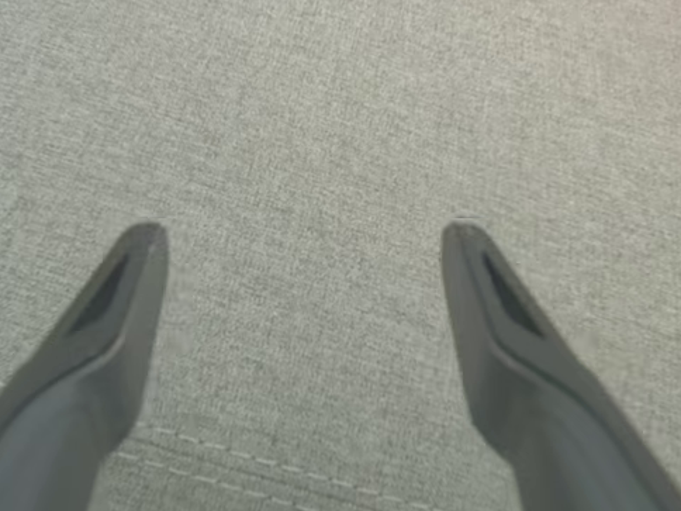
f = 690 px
**what's the real distance the spot at pixel (203, 151) to the spot at pixel (379, 377)
A rough figure will do.**
3 inches

**What's the depth of the spot at pixel (379, 377) in this frame? A rough figure will do.**
7 inches

**Work out how far the spot at pixel (203, 151) is from the camera's viewpoint. A rough figure will do.**
8 inches

**Who is nearer to the camera, the spot at pixel (671, 331) or the spot at pixel (51, 375)?**
The spot at pixel (51, 375)

**Guess how far the spot at pixel (87, 99) is from the lens. A rough figure will do.**
8 inches

**What distance separates the spot at pixel (87, 99) from the spot at pixel (671, 331)? A rough figure will do.**
7 inches

**Determine whether the spot at pixel (165, 33) is positioned at a distance of less than 6.1 inches from the camera.**
No

**is the spot at pixel (336, 134) further away than 6 inches from cam**
Yes

